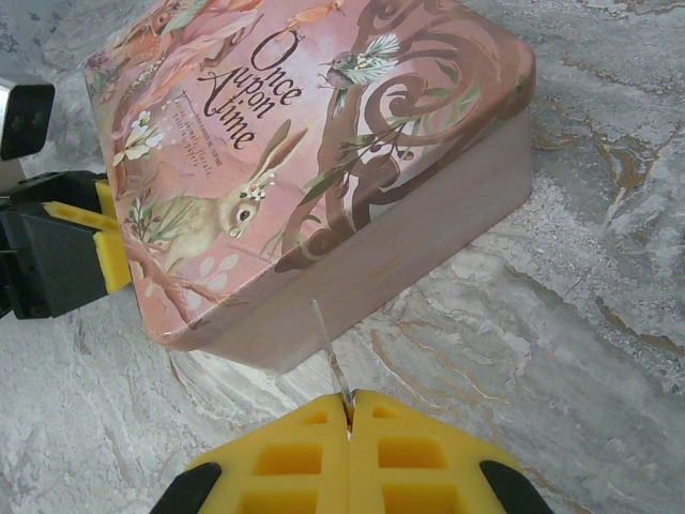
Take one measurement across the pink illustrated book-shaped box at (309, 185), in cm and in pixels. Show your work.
Actual span ~ 20.7 cm
Edge pixels: (111, 185), (530, 185)
Apparent span = 530 - 111 = 419 px
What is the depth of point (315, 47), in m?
0.193
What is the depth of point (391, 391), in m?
0.200
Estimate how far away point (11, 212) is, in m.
0.207
